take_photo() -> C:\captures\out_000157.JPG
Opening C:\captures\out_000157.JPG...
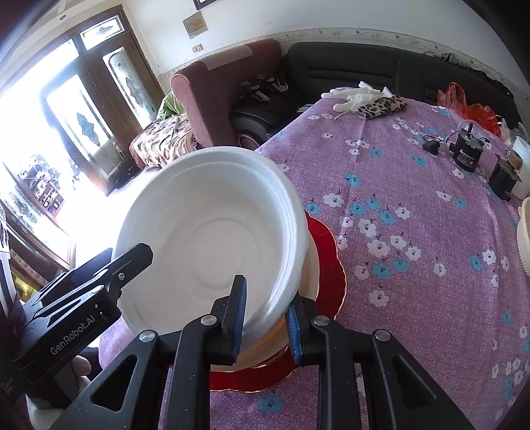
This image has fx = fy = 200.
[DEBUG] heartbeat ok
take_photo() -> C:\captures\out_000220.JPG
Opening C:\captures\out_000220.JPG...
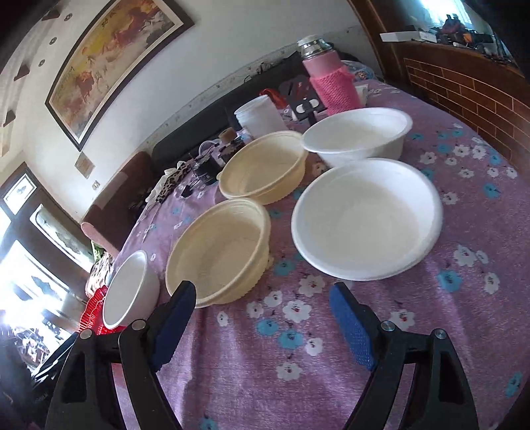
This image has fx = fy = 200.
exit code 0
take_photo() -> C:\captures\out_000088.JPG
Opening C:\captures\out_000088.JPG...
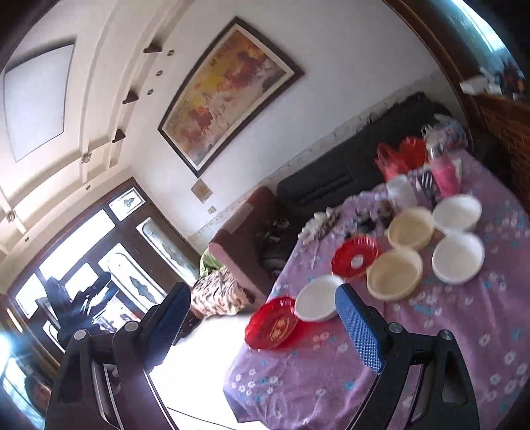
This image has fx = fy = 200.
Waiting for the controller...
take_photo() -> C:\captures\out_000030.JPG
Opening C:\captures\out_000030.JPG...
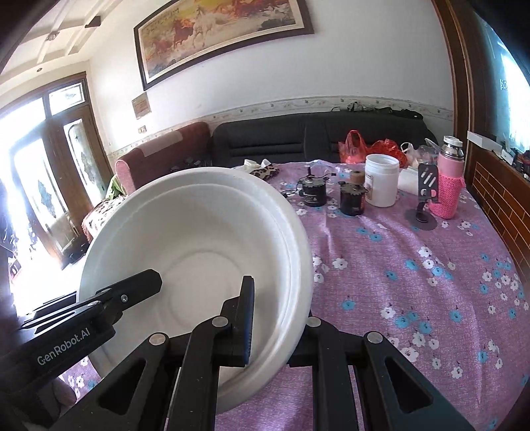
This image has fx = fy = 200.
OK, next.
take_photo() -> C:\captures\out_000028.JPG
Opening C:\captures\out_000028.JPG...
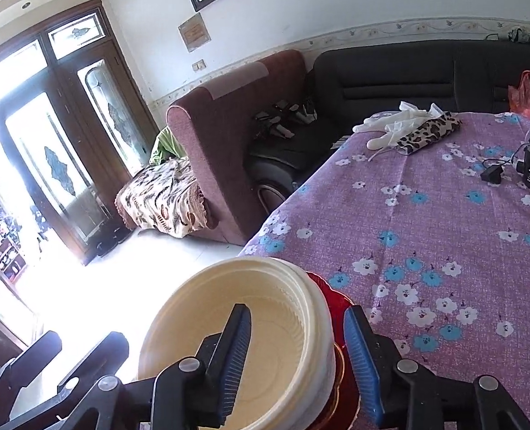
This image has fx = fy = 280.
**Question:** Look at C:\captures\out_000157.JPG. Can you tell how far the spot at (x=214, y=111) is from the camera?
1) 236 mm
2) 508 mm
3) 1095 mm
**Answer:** 3)

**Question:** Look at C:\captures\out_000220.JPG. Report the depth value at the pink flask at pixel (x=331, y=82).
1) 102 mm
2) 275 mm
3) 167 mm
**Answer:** 2)

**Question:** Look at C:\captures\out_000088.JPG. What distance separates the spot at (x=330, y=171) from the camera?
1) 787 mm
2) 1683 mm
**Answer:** 2)

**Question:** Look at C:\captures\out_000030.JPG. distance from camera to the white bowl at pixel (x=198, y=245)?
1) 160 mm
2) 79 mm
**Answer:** 1)

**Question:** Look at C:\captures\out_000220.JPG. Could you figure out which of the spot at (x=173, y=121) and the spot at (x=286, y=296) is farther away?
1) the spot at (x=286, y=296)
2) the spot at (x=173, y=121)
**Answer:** 2)

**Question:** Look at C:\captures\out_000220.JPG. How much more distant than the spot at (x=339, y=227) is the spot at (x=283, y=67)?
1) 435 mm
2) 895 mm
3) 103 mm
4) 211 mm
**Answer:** 2)

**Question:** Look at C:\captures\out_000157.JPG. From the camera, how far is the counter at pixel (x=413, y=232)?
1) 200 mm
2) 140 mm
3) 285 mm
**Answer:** 1)

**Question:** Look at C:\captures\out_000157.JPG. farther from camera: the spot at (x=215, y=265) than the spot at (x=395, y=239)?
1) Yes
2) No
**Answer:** 2)

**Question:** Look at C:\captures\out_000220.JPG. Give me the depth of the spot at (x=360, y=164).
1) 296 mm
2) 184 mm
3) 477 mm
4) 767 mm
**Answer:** 2)

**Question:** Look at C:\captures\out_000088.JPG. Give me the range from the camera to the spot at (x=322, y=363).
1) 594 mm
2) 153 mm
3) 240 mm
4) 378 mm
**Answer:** 4)

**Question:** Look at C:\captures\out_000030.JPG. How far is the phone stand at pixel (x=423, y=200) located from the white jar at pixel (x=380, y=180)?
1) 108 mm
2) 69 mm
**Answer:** 1)

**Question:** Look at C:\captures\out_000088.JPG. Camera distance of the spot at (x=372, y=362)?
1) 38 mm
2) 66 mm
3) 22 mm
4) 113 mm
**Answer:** 2)

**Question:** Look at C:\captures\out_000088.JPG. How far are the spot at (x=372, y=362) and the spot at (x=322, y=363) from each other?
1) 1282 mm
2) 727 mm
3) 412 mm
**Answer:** 3)

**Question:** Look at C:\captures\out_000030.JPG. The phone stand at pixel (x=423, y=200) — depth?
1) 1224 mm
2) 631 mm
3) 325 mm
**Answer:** 3)

